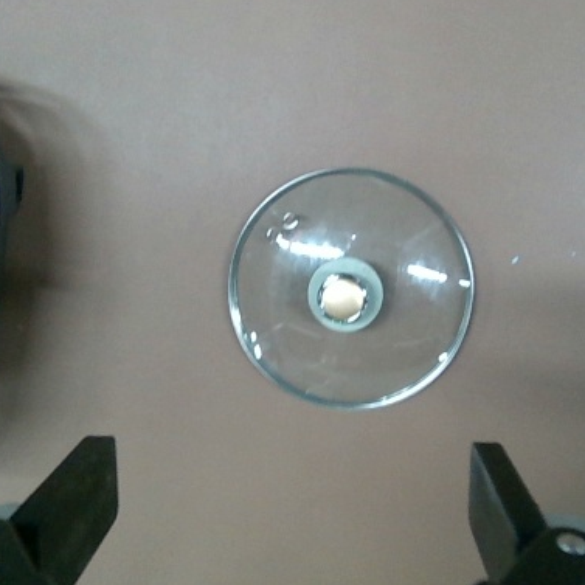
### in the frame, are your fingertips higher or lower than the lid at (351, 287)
lower

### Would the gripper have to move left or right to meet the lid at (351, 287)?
right

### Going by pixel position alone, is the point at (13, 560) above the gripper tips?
no

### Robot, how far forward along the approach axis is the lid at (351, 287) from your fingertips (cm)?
38 centimeters

